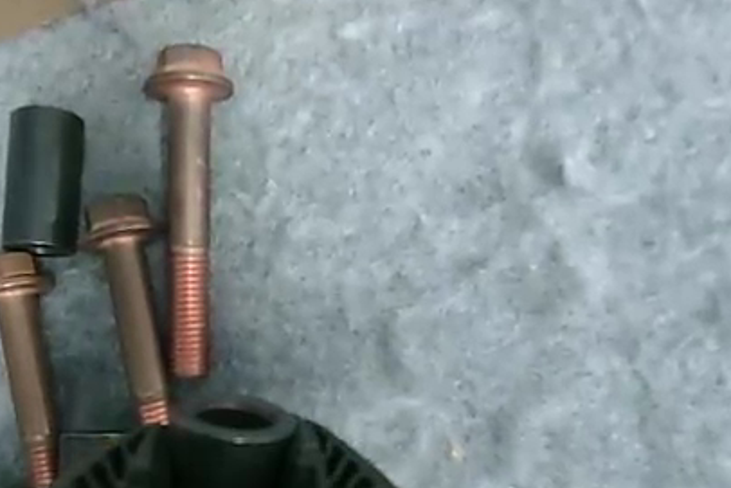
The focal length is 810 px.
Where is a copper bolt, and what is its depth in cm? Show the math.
Location: (188, 80)
Endpoints: (189, 45), (189, 377)
Size in pixels = 377 - 45 = 332 px
True size ≈ 7.4 cm
Distance from the camera = focal length × true size / size in pixels = 810 × 7.4 / 332 = 18.1 cm
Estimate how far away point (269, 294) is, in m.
0.183
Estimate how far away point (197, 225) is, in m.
0.183
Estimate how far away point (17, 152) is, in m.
0.197
